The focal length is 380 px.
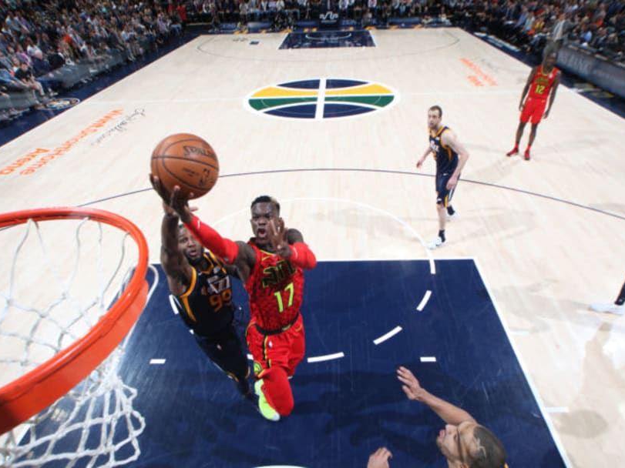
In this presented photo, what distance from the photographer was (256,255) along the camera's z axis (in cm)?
251

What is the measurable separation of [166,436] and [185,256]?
1.68 metres

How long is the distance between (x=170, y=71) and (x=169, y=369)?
13683 mm

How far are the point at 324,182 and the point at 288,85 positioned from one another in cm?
658

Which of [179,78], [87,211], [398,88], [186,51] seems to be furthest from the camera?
[186,51]

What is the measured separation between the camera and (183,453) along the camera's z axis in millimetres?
3121

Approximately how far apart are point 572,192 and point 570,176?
592 millimetres

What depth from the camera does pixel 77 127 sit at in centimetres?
995

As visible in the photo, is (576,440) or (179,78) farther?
(179,78)

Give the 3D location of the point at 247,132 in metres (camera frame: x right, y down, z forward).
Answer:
(-1.50, -2.41, 9.11)

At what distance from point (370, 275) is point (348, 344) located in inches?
43.0

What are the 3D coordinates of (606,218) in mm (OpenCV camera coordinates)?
(4362, -234, 5413)

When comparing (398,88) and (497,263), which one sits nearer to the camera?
(497,263)

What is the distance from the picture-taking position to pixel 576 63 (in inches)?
459

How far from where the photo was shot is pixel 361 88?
458 inches

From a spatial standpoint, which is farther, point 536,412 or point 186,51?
point 186,51

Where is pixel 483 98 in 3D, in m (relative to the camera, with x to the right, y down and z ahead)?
(4.76, -3.77, 10.33)

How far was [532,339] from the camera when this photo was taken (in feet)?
12.4

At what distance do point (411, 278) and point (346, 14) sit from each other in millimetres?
21459

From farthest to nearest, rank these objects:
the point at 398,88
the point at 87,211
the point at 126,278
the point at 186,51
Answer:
the point at 186,51, the point at 398,88, the point at 126,278, the point at 87,211

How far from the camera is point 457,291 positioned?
4.36 m

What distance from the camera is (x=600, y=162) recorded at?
6846mm

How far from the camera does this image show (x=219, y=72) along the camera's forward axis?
46.3ft
